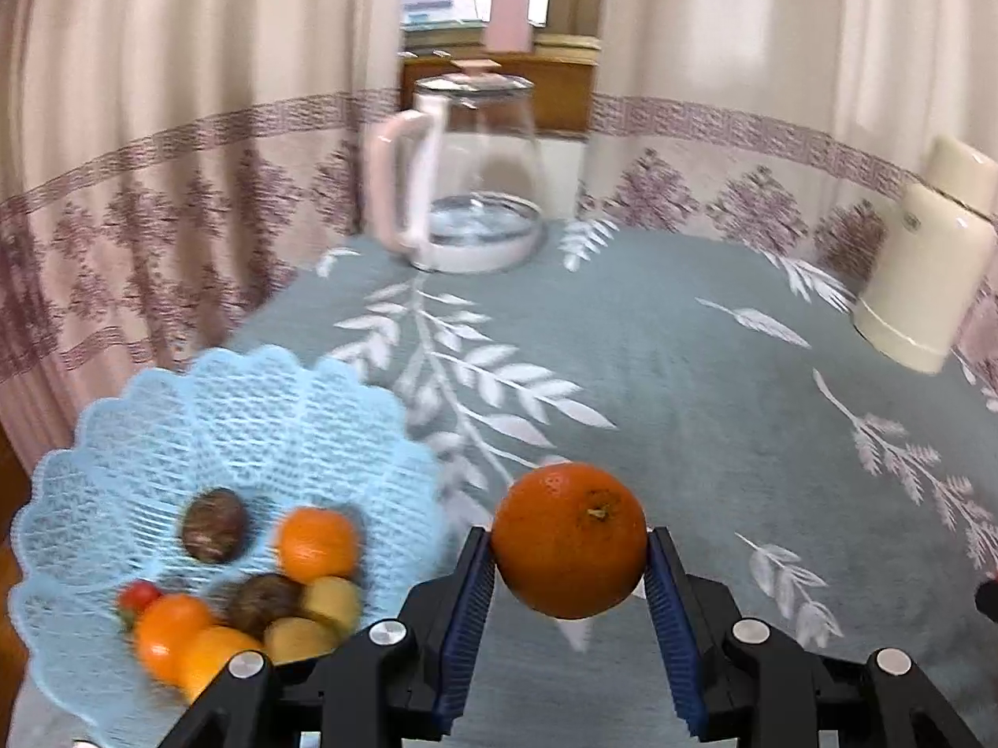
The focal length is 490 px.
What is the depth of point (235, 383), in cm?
22.7
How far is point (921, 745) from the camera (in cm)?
4.7
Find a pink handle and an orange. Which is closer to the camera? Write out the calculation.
Pink handle: pixel (380, 148), depth ≈ 33.1 cm
Orange: pixel (568, 531), depth ≈ 10.4 cm
Comparison: 10.4 < 33.1
Answer: orange
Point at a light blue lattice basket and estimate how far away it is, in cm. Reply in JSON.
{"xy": [287, 435], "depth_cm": 23.6}
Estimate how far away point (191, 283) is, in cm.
61.3
